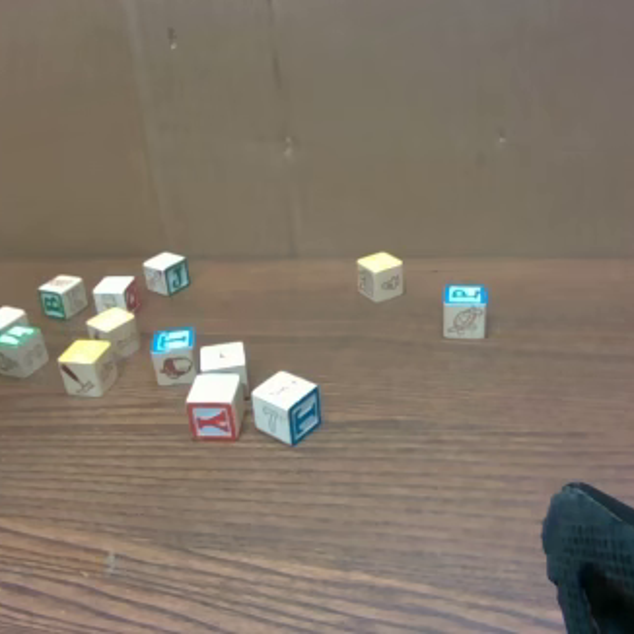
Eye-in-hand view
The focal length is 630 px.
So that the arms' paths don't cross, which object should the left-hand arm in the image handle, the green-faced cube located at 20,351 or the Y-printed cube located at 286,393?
the green-faced cube
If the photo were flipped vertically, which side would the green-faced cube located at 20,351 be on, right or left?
left
